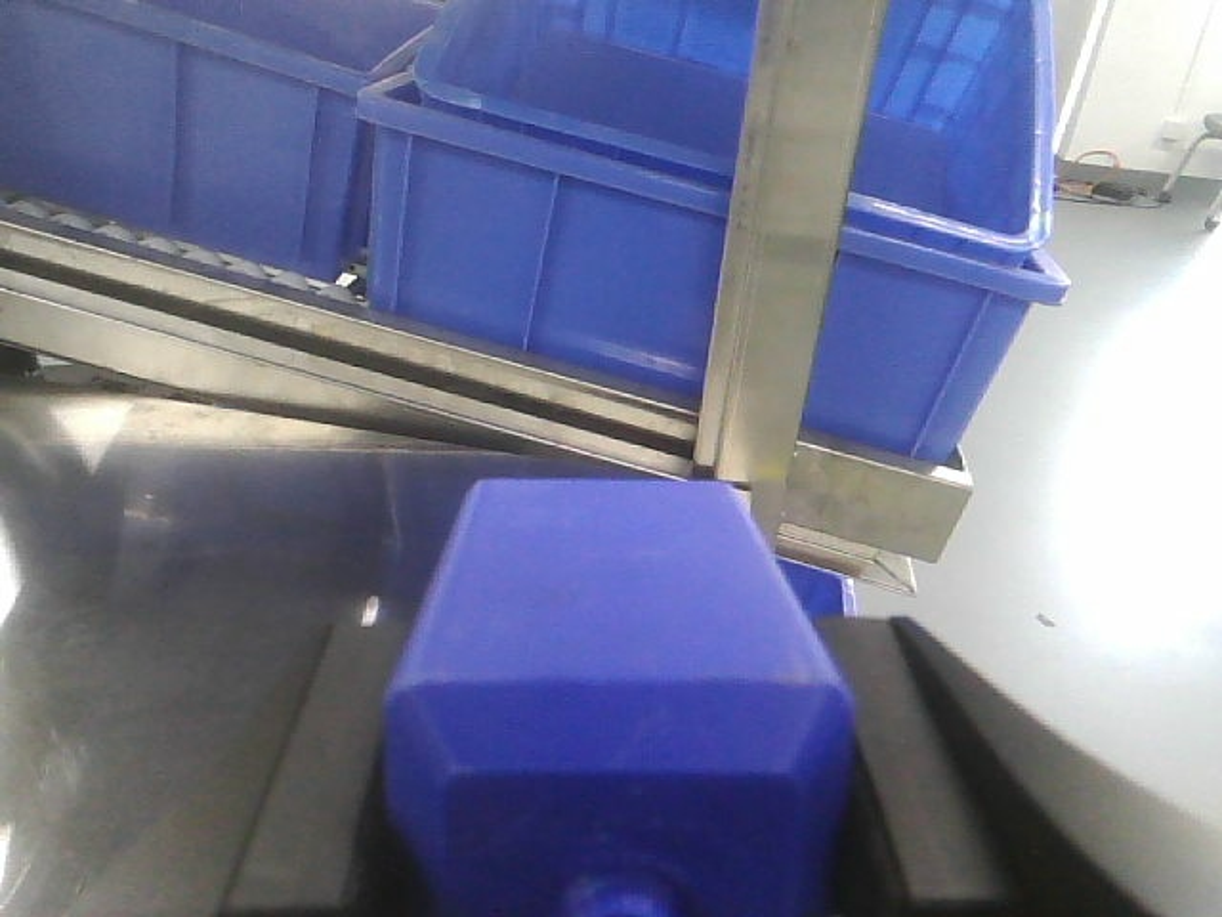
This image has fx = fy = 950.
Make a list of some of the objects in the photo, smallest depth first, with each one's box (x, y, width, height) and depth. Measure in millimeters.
1. blue plastic bin: [359, 75, 708, 385]; 631 mm
2. blue plastic bin: [0, 0, 437, 279]; 675 mm
3. blue plastic bin: [416, 0, 638, 266]; 803 mm

